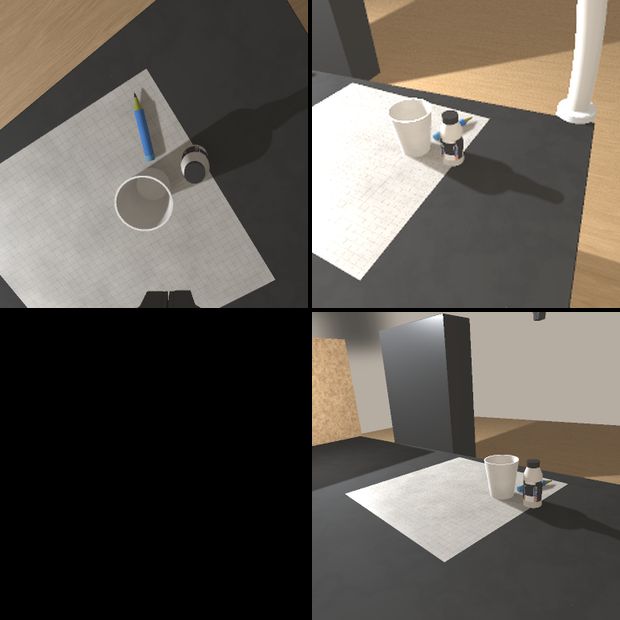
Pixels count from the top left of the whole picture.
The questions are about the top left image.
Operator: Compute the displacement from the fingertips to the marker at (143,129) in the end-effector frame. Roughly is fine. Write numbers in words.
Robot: six centimetres to the left; five centimetres up; thirty-nine centimetres forward
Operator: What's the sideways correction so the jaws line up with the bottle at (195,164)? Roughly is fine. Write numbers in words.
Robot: two centimetres to the right
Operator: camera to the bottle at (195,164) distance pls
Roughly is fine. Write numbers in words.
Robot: forty-four centimetres
